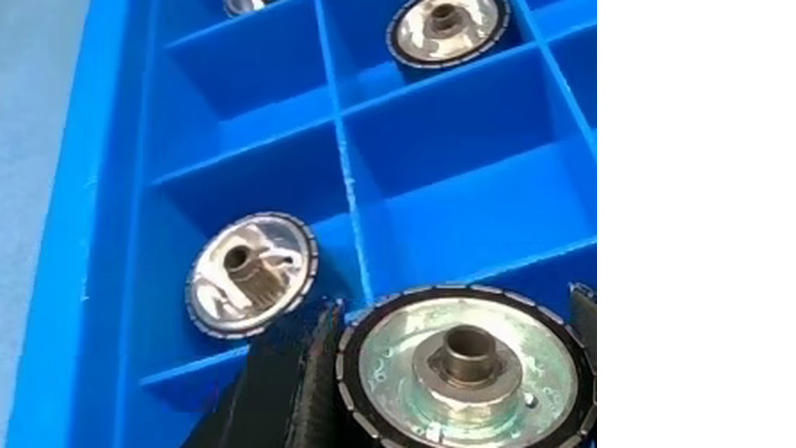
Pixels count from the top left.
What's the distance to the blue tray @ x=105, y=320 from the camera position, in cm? 13.9 cm
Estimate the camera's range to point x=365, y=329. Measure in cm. 10.2 cm
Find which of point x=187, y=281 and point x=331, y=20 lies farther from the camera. Point x=331, y=20
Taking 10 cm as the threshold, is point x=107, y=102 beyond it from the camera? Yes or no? Yes
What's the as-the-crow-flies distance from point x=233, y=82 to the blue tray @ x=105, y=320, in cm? 10.4 cm
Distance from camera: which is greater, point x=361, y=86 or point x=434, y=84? Point x=361, y=86
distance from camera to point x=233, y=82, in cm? 22.0 cm
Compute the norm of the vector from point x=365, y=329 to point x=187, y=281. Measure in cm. 7.5 cm
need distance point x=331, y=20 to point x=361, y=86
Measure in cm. 2.1 cm
